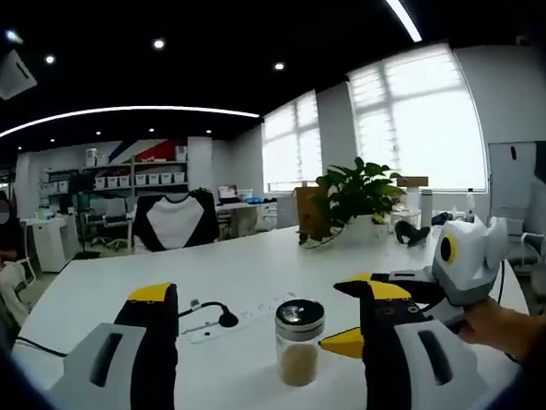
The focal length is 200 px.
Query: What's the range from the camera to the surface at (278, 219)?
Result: 209.0 centimetres, roughly.
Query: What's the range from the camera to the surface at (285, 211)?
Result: 205.6 centimetres, roughly.
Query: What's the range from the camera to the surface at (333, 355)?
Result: 21.9 centimetres, roughly.
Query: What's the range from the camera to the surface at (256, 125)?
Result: 438.2 centimetres, roughly.
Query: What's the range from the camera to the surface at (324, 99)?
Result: 266.6 centimetres, roughly.
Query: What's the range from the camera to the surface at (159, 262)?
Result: 62.3 centimetres, roughly.
